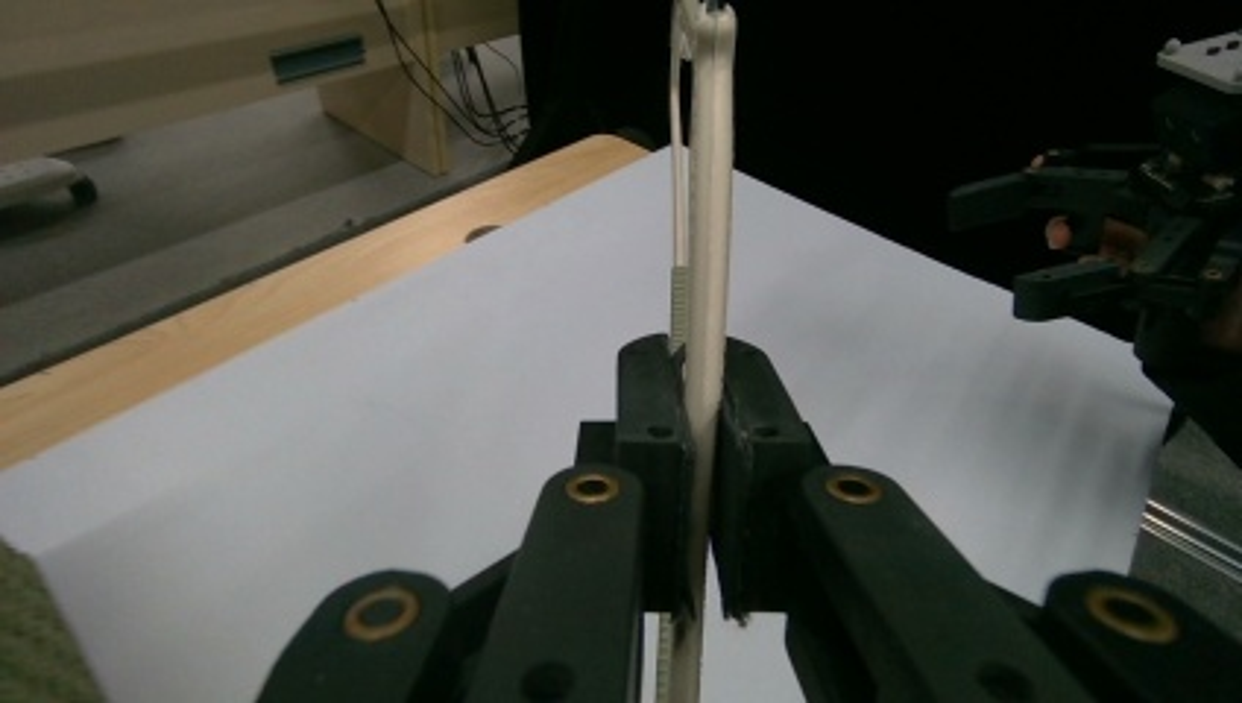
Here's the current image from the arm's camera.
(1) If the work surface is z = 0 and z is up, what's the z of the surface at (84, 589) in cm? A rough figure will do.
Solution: 0
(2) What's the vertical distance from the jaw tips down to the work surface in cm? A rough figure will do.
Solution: 23
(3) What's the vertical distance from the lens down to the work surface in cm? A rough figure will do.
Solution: 31
